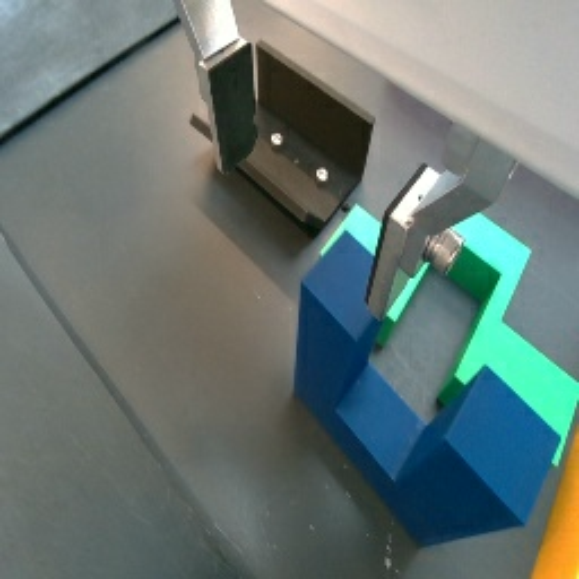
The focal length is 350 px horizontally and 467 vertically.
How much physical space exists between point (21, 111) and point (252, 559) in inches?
13.85

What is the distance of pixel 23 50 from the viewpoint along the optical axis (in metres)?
0.33

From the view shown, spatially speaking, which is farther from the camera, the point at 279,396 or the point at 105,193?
the point at 105,193

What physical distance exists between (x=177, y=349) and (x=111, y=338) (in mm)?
47

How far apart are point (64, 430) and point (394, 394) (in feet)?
0.59

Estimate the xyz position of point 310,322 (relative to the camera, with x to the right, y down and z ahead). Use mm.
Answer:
(13, 11, 160)

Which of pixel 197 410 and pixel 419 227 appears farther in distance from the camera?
pixel 197 410

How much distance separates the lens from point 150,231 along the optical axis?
283 mm

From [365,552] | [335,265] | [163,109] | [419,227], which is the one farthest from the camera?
[163,109]

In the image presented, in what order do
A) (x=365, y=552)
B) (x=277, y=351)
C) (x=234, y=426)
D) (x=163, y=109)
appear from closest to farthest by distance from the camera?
(x=365, y=552), (x=234, y=426), (x=277, y=351), (x=163, y=109)

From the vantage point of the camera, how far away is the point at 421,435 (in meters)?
0.18

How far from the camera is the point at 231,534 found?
0.20 meters

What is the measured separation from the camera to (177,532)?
182 mm

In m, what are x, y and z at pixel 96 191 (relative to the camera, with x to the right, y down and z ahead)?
(-0.160, -0.063, 0.300)

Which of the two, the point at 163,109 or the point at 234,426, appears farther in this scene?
the point at 163,109

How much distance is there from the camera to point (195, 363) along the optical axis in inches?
9.42

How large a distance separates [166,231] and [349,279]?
0.605ft

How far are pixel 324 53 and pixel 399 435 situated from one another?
32.0 centimetres

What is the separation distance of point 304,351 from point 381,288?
0.229 ft

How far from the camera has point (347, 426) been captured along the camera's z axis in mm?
190

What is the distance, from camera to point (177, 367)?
0.24m

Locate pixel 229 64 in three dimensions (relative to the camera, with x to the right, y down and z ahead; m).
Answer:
(-0.019, -0.059, 0.123)

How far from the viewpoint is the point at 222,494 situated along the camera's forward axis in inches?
8.15
